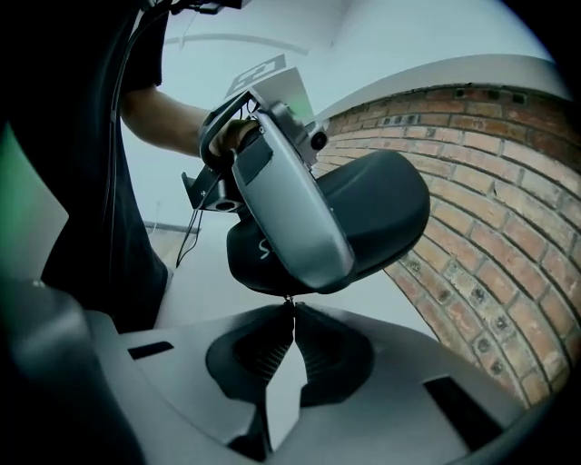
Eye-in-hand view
**Find the depth of the surface at (266,163). In mm, please. Answer in JSON.**
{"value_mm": 66}

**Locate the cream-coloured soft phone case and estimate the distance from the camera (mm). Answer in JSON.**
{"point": null, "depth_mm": null}

**In terms of distance to the camera, which is greater: the surface at (350,124) or the surface at (399,163)? Answer in JSON.**
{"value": "surface at (350,124)"}

